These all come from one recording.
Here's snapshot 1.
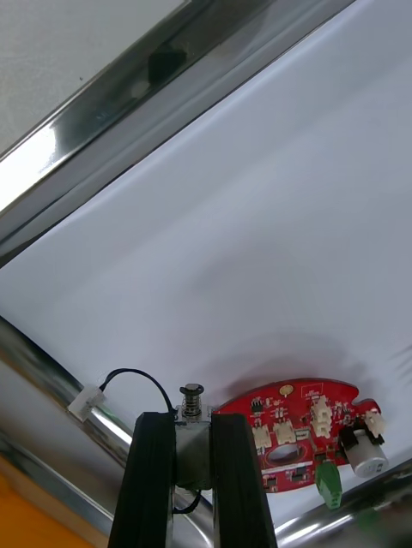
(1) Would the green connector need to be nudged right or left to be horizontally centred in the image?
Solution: left
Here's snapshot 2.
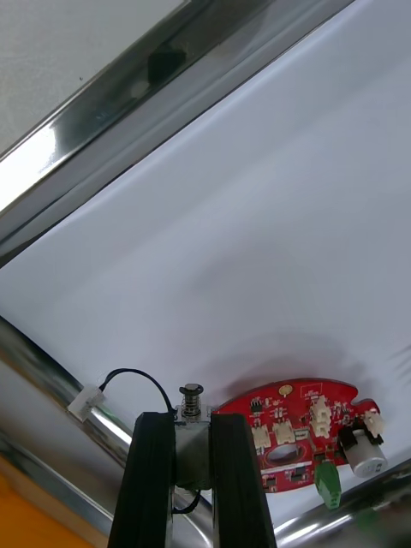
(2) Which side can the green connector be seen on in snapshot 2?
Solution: right
